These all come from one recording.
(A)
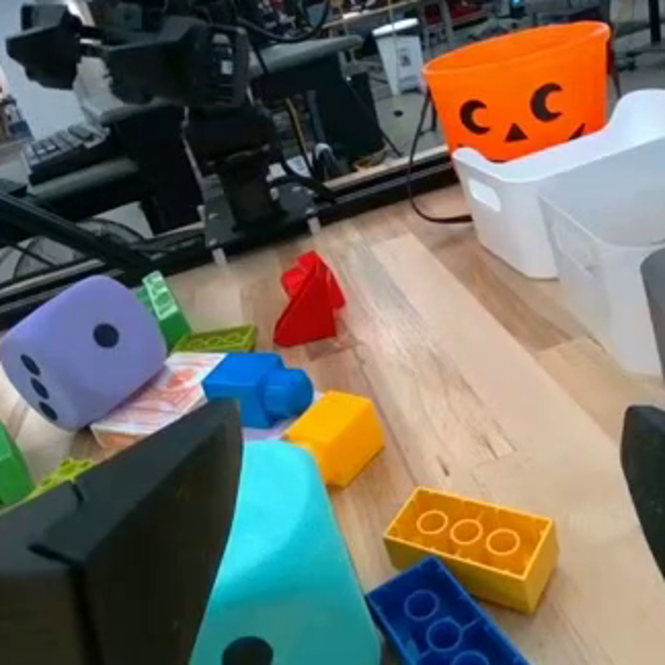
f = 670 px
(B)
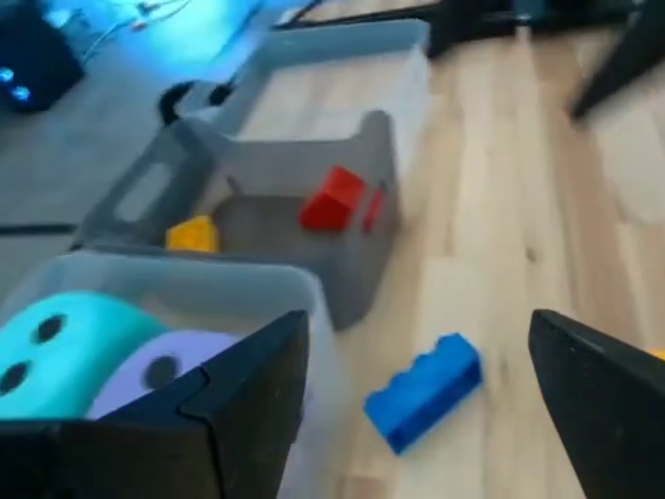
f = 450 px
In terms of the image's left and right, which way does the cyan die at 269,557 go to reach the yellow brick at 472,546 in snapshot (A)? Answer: right
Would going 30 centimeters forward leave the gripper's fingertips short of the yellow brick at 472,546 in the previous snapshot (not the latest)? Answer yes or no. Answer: no
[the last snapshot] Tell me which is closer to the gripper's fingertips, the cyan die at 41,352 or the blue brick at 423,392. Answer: blue brick
